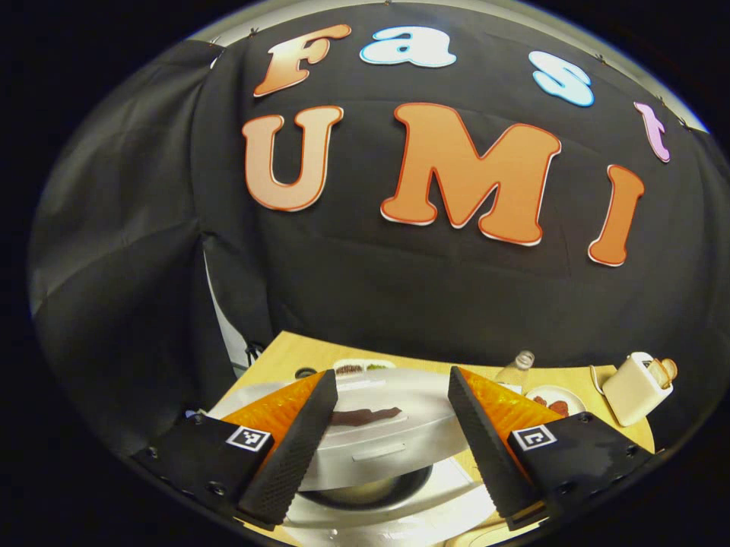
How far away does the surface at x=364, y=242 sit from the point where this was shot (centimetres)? Estimated at 56.1 centimetres.
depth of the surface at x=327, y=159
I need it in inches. 19.4 inches from the camera.
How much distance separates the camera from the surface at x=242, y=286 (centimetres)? It's 82.6 centimetres away.
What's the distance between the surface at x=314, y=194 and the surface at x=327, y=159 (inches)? Best guess: 3.9 inches.
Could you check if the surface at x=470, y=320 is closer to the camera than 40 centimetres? no
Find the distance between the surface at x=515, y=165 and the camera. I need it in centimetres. 37.9 centimetres.
